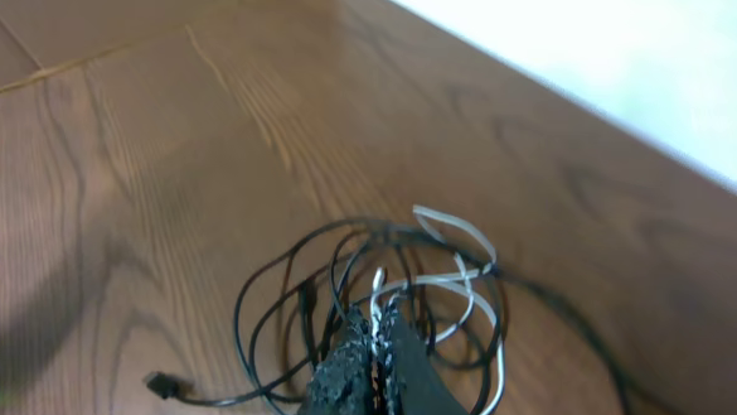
Tell me the distance from the camera to the spot at (119, 273). [mm] No need to be exact. Answer in a sentence.

The camera sees the spot at (119, 273) at a depth of 435 millimeters.

In terms of depth, which comes first from the camera: the spot at (282, 406) or the spot at (425, 71)? Answer in a sentence.

The nearer to the camera, of the spot at (282, 406) and the spot at (425, 71), is the spot at (282, 406).

In terms of distance to the camera, which is greater: the spot at (137, 358) or the spot at (185, 170)? Answer in a sentence.

Comparing how far the spot at (137, 358) and the spot at (185, 170) are from the camera, the farther is the spot at (185, 170).

How far does the spot at (132, 290) lie from the point of view of this shot? [mm] No need to be exact. Answer in a sentence.

The estimated depth of the spot at (132, 290) from the camera is 419 millimeters.

Judge whether the spot at (491, 201) lies more than 1000 millimeters away from the camera. True or false?

false

